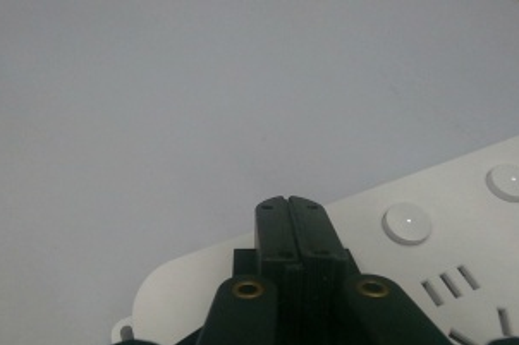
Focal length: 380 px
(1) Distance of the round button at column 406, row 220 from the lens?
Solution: Roughly 118 millimetres from the viewpoint.
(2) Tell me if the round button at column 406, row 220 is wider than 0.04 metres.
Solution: no
